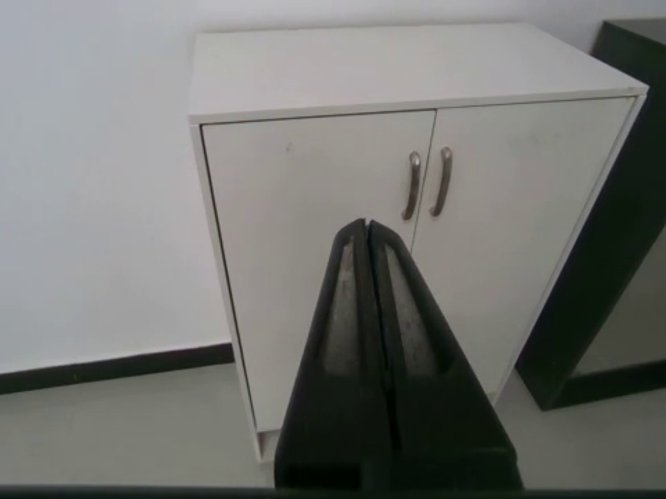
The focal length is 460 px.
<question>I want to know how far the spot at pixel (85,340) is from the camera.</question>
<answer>Looks like 0.981 m.</answer>
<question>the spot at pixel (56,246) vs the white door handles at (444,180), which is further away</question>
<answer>It's the spot at pixel (56,246).</answer>
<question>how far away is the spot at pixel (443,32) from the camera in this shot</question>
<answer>Maybe 0.668 m.</answer>
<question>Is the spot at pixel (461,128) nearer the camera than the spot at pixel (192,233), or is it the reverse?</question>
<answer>The spot at pixel (461,128), by the look of it.</answer>
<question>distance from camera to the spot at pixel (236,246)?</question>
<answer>It's 0.520 m away.</answer>
